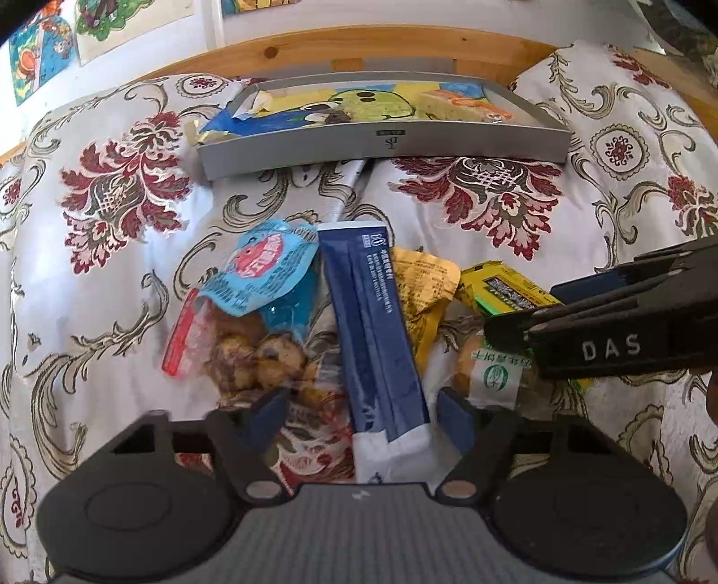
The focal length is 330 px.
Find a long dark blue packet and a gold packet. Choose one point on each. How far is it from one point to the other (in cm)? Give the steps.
Long dark blue packet: at (382, 384), depth ≈ 15.2 cm
Gold packet: at (427, 280), depth ≈ 19.0 cm
Offset in the image plane ≈ 5.9 cm
Depth offset = 19.0 - 15.2 = 3.8 cm
Distance = √(offset in the image plane² + depth offset²) = √(5.9² + 3.8²) = 7.0 cm
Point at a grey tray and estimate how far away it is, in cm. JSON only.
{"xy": [539, 139], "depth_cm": 24.3}
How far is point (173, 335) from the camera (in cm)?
19.2
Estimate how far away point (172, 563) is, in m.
0.04
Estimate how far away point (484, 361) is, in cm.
16.0
